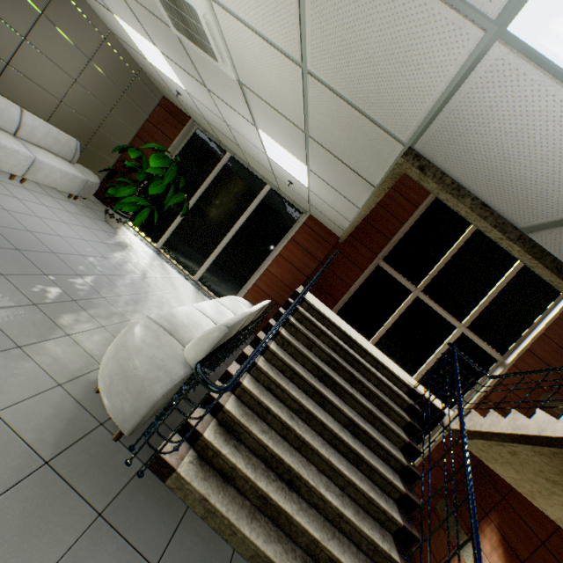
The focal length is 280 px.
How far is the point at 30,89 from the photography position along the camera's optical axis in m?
5.10

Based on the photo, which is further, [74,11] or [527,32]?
[74,11]

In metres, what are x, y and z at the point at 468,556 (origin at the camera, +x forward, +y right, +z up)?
(5.57, 3.70, -5.44)

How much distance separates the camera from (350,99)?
2088 millimetres

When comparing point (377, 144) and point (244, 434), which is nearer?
point (377, 144)

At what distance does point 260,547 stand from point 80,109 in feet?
26.4

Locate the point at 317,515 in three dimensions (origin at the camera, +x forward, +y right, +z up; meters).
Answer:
(2.73, 0.35, -2.27)

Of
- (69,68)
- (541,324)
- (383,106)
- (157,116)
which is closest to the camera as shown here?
(383,106)

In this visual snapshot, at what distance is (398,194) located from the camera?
6.89 meters

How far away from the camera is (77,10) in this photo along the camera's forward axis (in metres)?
4.89

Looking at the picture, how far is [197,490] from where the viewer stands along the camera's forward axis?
229cm

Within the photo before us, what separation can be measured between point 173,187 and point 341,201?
13.8 feet

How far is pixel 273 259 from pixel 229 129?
305 cm

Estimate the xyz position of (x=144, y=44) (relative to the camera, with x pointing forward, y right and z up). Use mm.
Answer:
(4637, -2253, 3905)

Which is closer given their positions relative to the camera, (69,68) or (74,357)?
(74,357)

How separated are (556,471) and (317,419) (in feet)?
10.5

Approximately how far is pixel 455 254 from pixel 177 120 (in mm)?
7940

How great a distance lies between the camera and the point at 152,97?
7227 millimetres

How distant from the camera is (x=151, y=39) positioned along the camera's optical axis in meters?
4.14

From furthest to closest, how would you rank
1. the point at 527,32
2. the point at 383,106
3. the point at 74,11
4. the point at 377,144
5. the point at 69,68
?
1. the point at 69,68
2. the point at 74,11
3. the point at 377,144
4. the point at 383,106
5. the point at 527,32

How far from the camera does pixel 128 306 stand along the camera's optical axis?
425 centimetres

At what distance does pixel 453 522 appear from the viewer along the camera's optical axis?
6273mm

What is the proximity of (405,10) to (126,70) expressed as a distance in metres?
7.26
